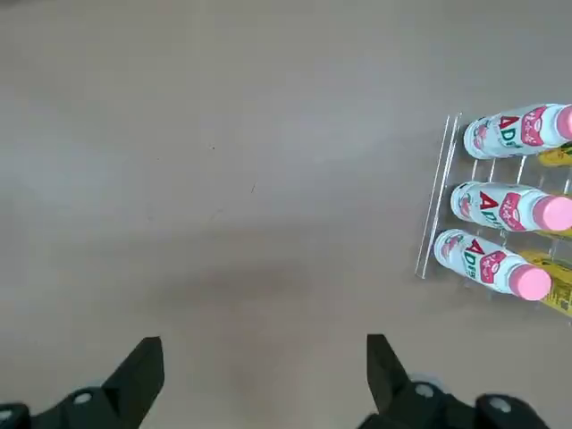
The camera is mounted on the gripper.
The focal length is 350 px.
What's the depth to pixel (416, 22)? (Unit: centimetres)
Roughly 57 centimetres from the viewpoint.
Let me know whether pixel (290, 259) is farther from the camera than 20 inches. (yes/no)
Yes
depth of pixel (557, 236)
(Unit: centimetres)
55 centimetres from the camera.
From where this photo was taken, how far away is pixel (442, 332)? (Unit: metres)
Approximately 0.63 metres.
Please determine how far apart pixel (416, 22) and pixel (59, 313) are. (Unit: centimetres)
It comes to 83 centimetres.
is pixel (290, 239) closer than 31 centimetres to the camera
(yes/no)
No
